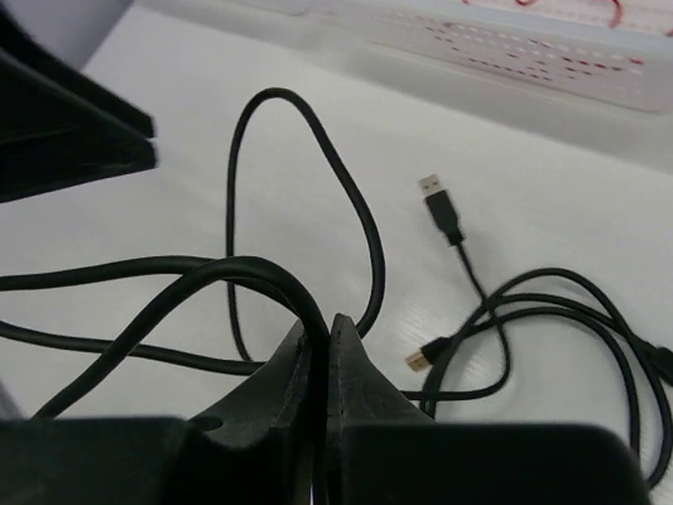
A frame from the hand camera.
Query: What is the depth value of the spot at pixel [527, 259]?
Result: around 332 millimetres
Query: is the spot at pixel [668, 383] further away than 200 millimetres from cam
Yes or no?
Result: yes
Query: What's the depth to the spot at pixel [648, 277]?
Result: around 297 millimetres
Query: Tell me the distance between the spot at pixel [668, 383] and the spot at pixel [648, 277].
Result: around 64 millimetres
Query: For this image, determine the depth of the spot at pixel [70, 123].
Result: around 216 millimetres
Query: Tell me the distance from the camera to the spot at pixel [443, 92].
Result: around 412 millimetres
